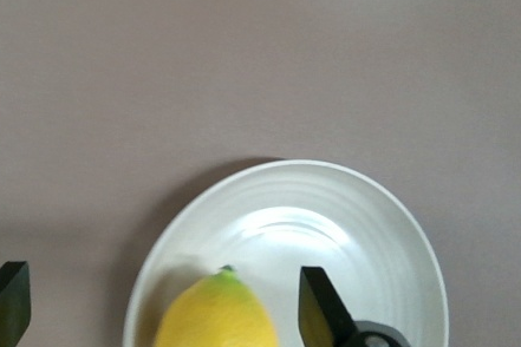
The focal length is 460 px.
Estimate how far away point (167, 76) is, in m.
0.281
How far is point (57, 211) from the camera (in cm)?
26.1
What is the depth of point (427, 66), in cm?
32.2
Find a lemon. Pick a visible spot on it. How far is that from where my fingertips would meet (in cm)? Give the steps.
Where the fingertips would meet: at (165, 287), depth ≈ 16.4 cm
Lemon: at (215, 346), depth ≈ 21.9 cm
Forward = object depth − fingertip depth = 21.9 − 16.4 = 5.5 cm
Right of the fingertips ≈ 2.1 cm
Down from the fingertips ≈ 4.9 cm
Total distance = √(forward² + right² + down²) = √(5.5² + 2.1² + 4.9²) = 7.7 cm
